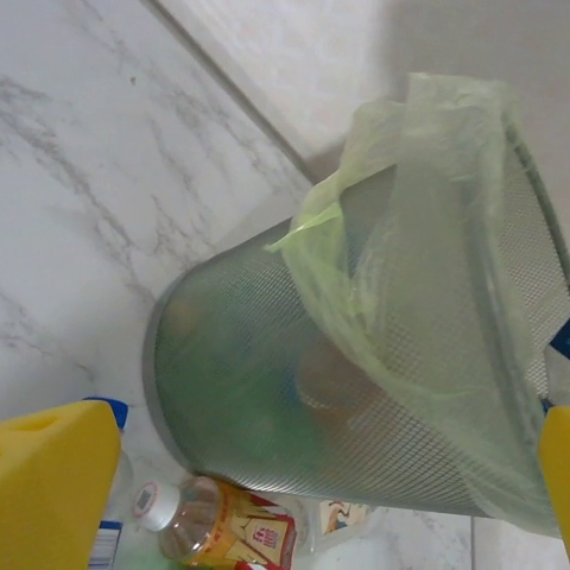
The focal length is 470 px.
<question>Q: how far are the fingertips from the bin near 361,358?
Options: 0.242 meters | 0.130 meters | 0.450 meters</question>
<answer>0.130 meters</answer>
<question>0.1 meters forward along the gripper axis — would that still leave it short of the red-and-yellow labelled bottle near 220,523?
Options: Yes | No</question>
<answer>Yes</answer>
<question>The red-and-yellow labelled bottle near 220,523 — left of the gripper or not?
Options: No | Yes</question>
<answer>Yes</answer>
<question>I'd like to know the vertical offset, gripper frame, from my fingers' line to the red-and-yellow labelled bottle near 220,523.
Options: 0.231 meters down | 0.231 meters up</question>
<answer>0.231 meters down</answer>
